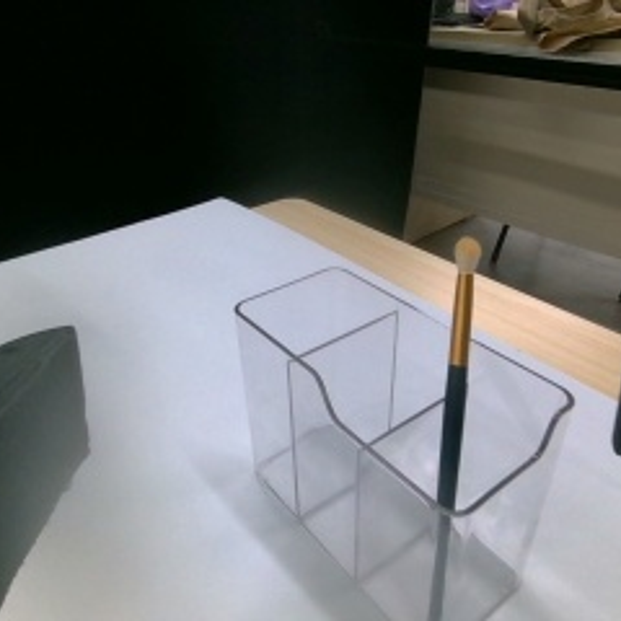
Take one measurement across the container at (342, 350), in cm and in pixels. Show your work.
Physical span ≈ 13.2 cm
Edges: (243, 374), (531, 532)
Span in pixels = sqrt((531 - 243)^2 + (532 - 374)^2) = 328 px
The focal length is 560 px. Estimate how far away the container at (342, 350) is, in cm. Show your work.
Distance = focal length * physical span / span in pixels = 560 * 13.2 / 328 = 22.5 cm
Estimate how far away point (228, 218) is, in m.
0.591
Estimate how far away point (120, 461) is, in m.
0.305
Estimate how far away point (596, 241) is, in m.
1.400
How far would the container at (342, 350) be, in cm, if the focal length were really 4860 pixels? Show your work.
Distance = focal length * physical span / span in pixels = 4860 * 13.2 / 328 = 195.6 cm
